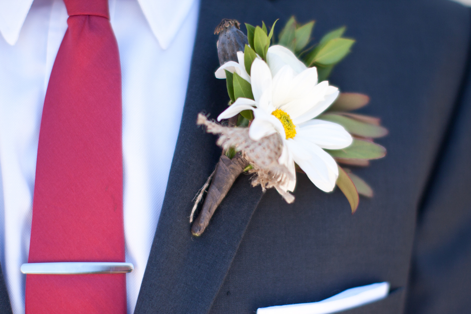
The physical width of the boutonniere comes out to 3.4 inches.
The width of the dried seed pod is 0.6 inches.
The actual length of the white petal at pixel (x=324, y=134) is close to 1.1 inches.
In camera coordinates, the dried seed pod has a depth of 6.9 inches.
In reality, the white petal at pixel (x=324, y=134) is 0.5 inches wide.
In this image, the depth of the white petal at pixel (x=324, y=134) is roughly 6.5 inches.
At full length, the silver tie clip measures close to 2.3 inches.
